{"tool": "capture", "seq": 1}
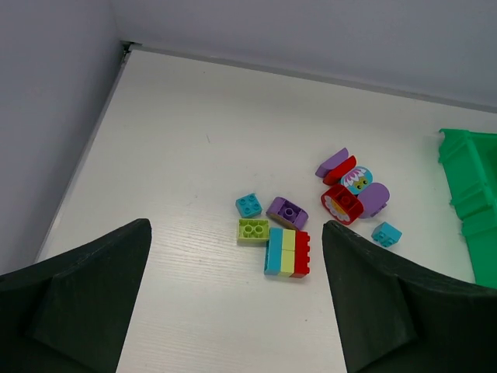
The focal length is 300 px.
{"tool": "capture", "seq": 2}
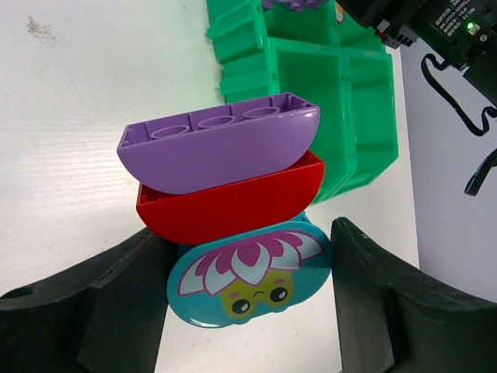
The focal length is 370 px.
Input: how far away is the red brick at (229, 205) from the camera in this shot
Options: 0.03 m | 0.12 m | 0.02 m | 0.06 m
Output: 0.12 m
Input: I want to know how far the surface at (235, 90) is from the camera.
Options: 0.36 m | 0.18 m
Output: 0.36 m
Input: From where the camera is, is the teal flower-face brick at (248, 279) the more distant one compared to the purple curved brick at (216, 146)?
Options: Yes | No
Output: Yes
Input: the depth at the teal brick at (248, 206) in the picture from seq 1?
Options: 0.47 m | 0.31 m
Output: 0.47 m
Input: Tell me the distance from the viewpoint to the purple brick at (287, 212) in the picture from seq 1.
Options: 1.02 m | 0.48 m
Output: 0.48 m
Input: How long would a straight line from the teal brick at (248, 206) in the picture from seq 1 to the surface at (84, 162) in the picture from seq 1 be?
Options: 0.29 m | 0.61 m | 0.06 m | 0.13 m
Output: 0.29 m
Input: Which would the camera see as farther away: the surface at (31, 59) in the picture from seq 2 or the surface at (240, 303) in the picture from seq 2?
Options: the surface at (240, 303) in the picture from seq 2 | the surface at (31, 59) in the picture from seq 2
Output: the surface at (31, 59) in the picture from seq 2
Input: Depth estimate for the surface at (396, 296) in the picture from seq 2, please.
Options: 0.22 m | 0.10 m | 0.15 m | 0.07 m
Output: 0.07 m
